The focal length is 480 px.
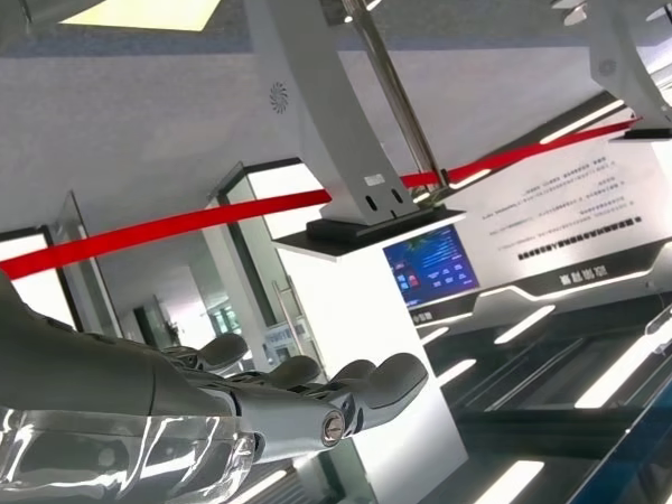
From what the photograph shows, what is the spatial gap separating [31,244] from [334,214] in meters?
2.453

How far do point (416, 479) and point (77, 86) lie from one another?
3.096m

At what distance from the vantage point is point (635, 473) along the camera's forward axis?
2764 mm

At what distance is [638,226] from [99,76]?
20.225 ft

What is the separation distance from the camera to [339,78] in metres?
1.412

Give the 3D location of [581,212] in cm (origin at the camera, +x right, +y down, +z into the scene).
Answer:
(307.1, -50.0, 625.4)

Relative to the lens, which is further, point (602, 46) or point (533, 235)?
point (533, 235)

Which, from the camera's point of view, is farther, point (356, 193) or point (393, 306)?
point (393, 306)

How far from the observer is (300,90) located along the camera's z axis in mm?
1337

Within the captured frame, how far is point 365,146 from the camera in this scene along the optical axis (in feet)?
4.541

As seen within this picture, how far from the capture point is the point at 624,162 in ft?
19.660

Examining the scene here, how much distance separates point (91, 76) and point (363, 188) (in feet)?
4.092

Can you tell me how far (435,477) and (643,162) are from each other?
15.296 feet

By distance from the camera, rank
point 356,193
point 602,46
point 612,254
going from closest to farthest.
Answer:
point 356,193
point 602,46
point 612,254

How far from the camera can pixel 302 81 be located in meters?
1.347

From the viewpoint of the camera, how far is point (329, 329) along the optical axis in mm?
3310

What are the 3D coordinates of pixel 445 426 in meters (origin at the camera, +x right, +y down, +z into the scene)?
(0.786, 1.268, 3.551)

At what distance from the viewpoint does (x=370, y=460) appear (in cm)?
319.5

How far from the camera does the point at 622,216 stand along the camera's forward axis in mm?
6056

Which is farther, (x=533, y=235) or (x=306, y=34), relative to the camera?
(x=533, y=235)

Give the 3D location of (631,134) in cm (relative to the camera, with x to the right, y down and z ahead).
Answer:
(166.5, -66.4, 283.6)

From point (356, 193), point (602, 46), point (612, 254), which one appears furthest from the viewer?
point (612, 254)

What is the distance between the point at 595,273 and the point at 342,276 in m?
4.250
